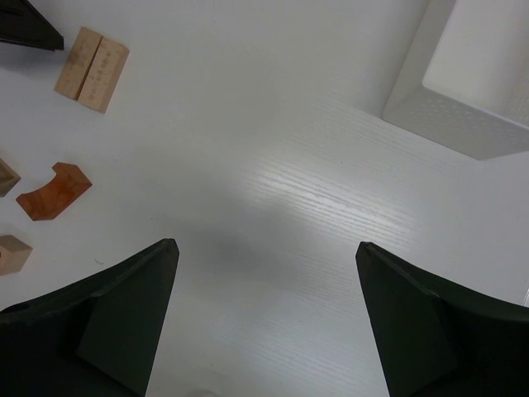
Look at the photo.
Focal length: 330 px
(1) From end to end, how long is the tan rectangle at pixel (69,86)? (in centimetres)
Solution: Looks like 7.4 centimetres.
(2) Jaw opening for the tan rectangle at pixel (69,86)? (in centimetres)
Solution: 2.5 centimetres or so.
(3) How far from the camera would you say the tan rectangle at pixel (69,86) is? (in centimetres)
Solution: The camera is 34.1 centimetres from the tan rectangle at pixel (69,86).
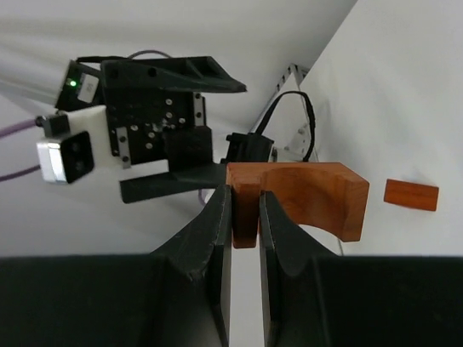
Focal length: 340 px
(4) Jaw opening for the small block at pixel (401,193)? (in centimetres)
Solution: 2.9 centimetres or so.
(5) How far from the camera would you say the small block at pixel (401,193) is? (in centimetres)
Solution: The camera is 41.0 centimetres from the small block at pixel (401,193).
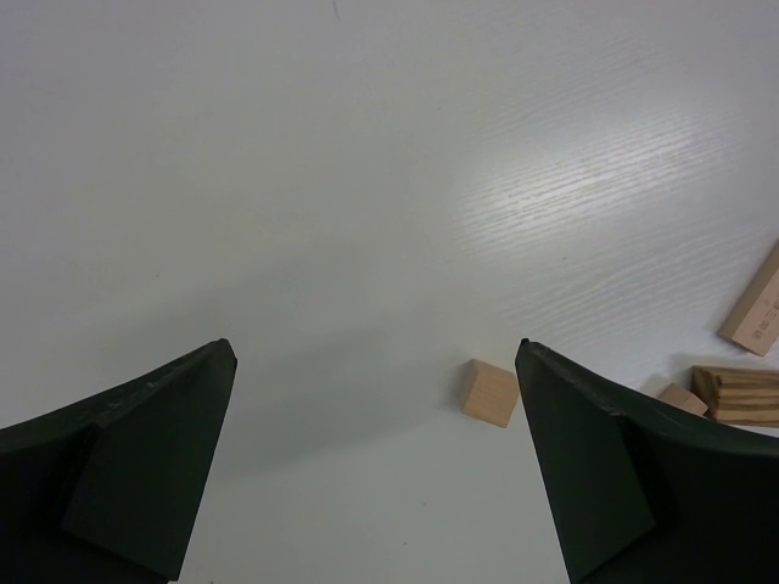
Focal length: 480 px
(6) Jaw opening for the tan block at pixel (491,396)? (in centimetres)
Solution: 3.1 centimetres or so.
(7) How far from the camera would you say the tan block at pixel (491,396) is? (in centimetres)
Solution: The camera is 29.4 centimetres from the tan block at pixel (491,396).
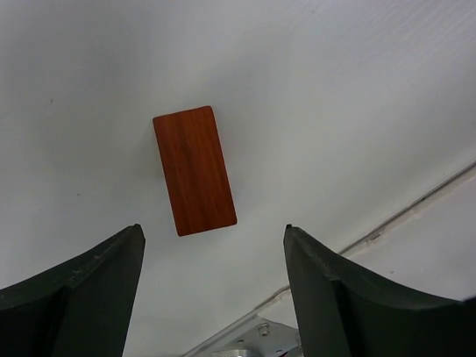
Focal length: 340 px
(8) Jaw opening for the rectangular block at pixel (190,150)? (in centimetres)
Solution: 2.9 centimetres or so.
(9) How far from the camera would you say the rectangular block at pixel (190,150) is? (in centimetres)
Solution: The camera is 16.8 centimetres from the rectangular block at pixel (190,150).
